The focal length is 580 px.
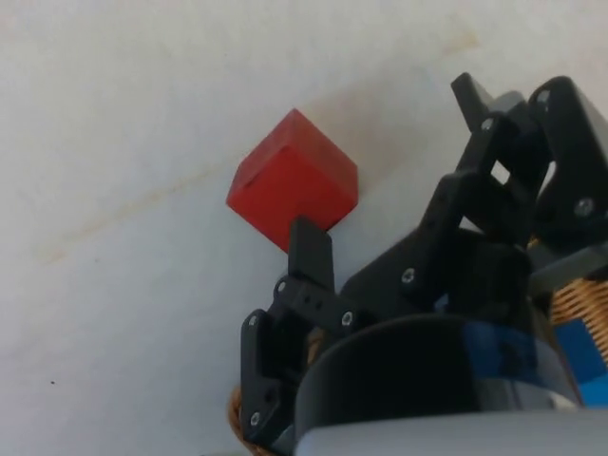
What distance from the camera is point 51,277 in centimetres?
38.7

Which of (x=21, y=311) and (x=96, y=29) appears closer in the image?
(x=96, y=29)

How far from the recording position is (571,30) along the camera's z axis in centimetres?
28.8

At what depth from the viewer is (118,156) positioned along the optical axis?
0.338 m

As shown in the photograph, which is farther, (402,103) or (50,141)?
(50,141)

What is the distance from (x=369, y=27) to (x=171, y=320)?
23.2cm

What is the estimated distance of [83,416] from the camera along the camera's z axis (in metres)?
0.455

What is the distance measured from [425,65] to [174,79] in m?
0.133

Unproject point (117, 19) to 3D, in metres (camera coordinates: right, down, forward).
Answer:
(-0.097, -0.112, 0.299)

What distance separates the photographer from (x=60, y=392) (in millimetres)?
442

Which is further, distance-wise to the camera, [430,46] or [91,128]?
[91,128]

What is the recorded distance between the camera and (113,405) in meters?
0.446

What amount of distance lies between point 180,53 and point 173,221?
0.339ft

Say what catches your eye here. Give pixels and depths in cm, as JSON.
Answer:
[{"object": "red block", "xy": [294, 180], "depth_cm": 28.4}, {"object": "blue block", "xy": [581, 353], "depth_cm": 33.6}]

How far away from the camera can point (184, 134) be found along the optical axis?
0.328 metres

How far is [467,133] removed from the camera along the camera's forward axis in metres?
0.319

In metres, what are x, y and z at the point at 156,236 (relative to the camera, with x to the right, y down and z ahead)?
(-0.094, -0.002, 0.365)

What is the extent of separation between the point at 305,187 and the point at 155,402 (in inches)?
9.64
